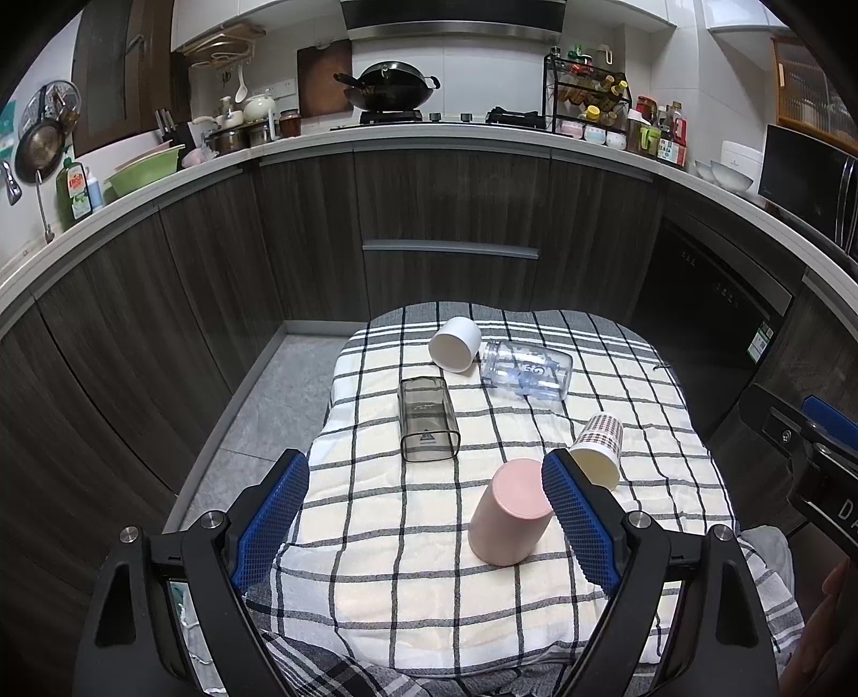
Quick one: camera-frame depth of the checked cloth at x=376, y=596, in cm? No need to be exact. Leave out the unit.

26

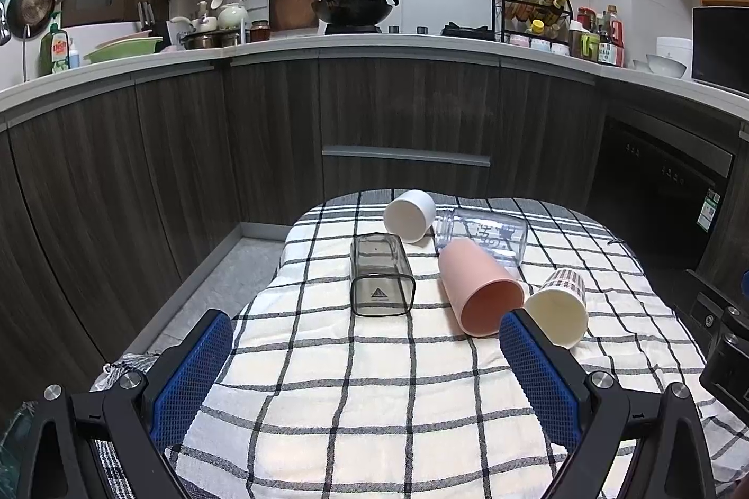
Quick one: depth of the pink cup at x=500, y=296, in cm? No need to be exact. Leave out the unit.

31

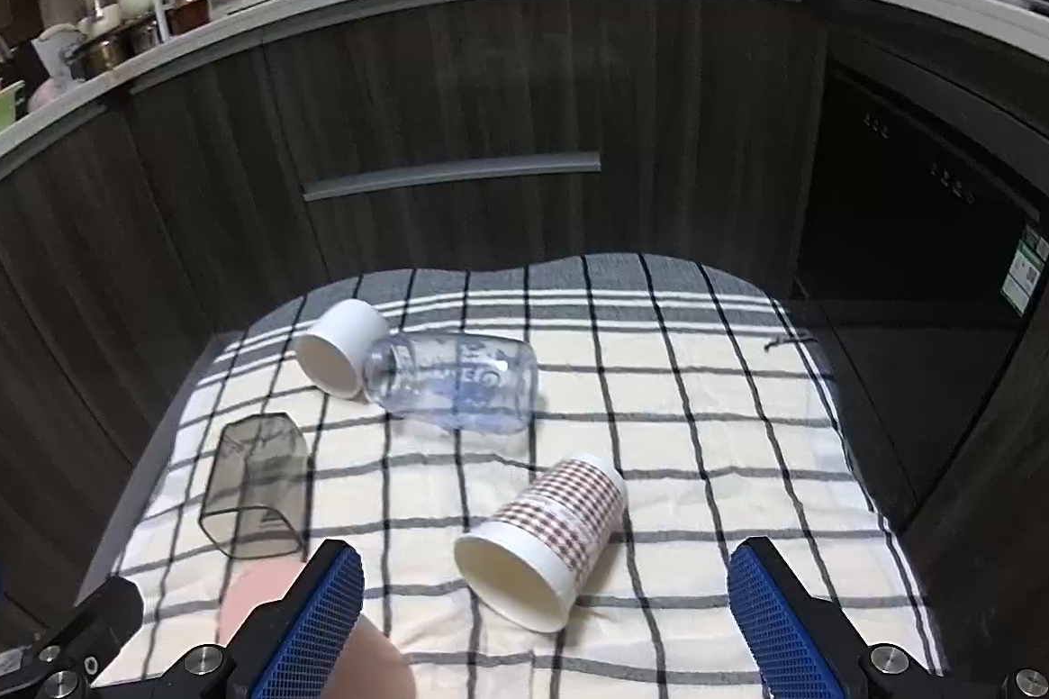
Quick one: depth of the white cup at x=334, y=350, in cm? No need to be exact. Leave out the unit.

42

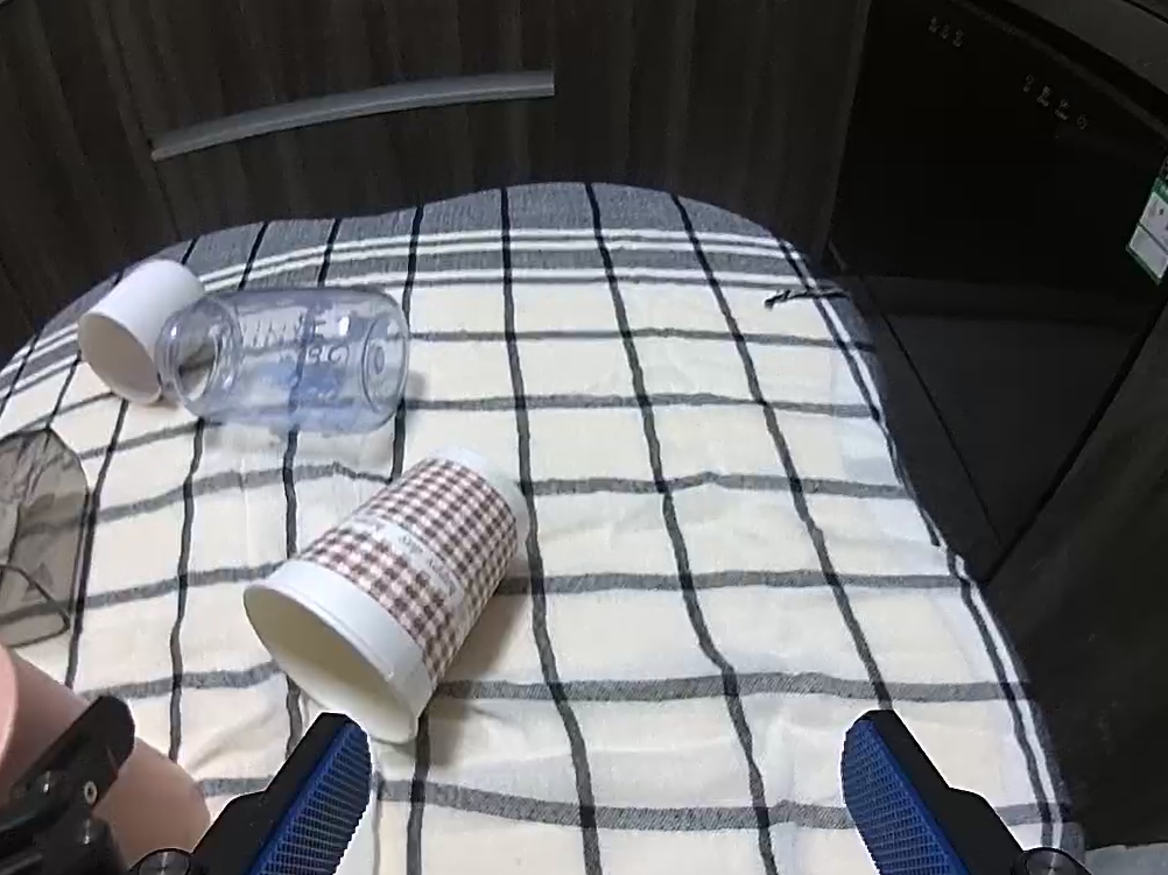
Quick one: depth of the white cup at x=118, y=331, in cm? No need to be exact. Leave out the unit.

31

